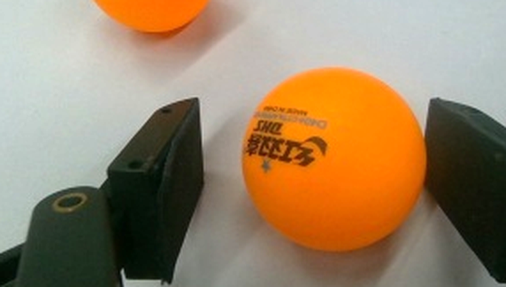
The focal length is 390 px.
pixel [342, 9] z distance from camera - 5 inches.
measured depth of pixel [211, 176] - 4 inches.
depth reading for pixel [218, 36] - 5 inches.
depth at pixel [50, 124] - 5 inches.
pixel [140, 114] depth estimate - 5 inches.
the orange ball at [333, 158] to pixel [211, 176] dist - 2 inches.
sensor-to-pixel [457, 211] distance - 3 inches.
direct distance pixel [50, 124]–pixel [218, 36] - 2 inches.
